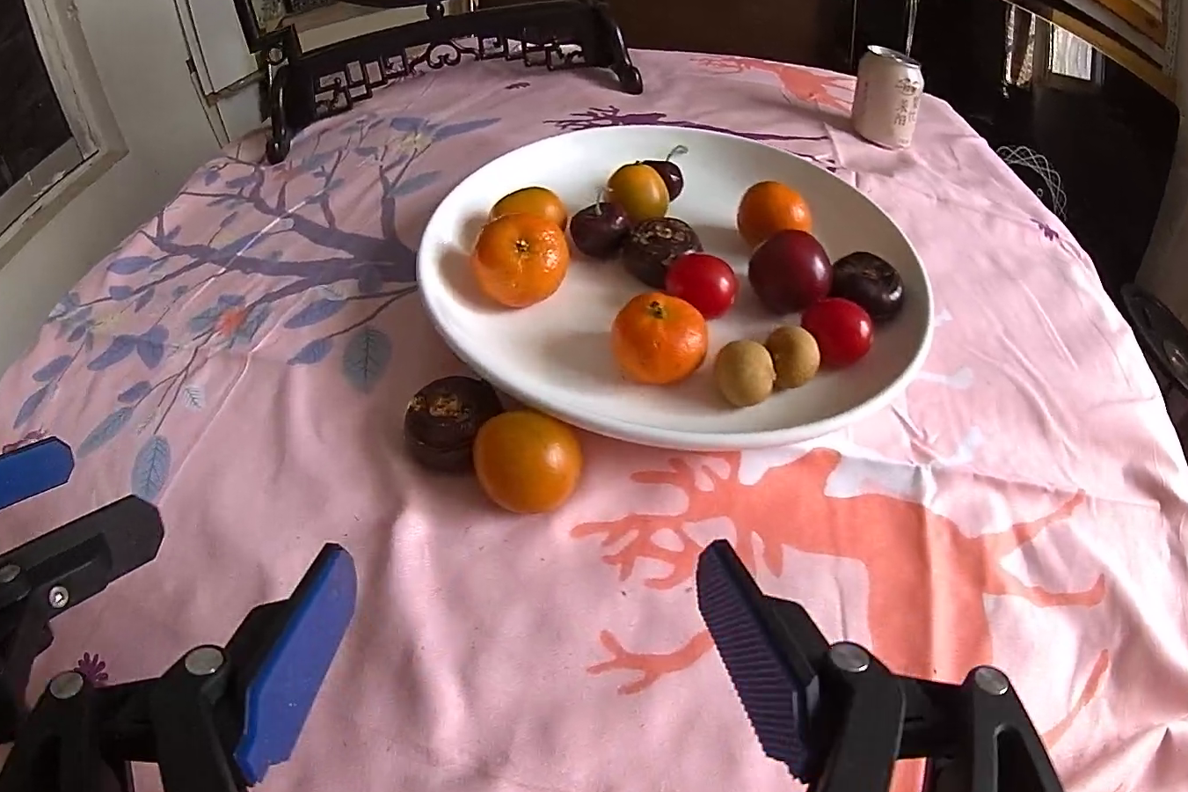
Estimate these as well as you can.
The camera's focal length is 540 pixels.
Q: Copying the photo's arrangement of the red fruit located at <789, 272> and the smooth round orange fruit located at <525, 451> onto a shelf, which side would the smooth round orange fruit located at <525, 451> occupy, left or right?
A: left
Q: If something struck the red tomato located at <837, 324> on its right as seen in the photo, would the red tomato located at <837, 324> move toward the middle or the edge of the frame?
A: the middle
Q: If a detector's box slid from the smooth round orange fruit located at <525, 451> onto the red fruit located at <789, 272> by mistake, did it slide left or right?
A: right
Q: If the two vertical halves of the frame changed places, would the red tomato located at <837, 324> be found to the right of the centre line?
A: no
